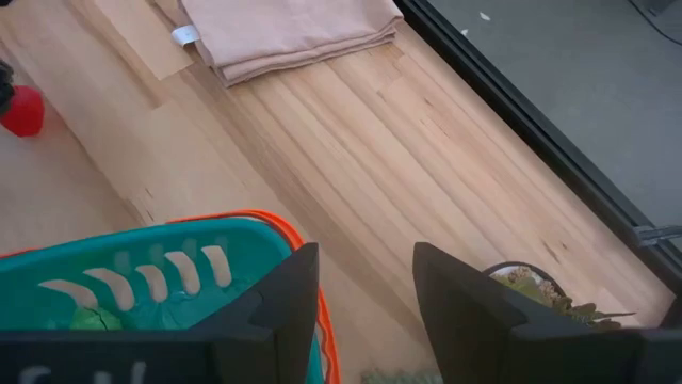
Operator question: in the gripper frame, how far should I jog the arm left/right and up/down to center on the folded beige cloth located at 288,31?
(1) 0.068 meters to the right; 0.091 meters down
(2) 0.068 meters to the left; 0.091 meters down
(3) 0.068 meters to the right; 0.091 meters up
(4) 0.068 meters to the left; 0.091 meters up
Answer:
(4)
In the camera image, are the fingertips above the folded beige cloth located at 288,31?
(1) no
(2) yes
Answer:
(1)
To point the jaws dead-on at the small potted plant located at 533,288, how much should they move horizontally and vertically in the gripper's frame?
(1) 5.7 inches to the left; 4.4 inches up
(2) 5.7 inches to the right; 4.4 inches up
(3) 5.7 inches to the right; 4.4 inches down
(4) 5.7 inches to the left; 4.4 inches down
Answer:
(3)
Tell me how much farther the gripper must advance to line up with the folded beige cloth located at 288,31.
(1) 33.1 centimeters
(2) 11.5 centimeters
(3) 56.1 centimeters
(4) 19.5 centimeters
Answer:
(1)
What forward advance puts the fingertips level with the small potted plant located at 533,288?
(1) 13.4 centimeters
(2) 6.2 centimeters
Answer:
(1)
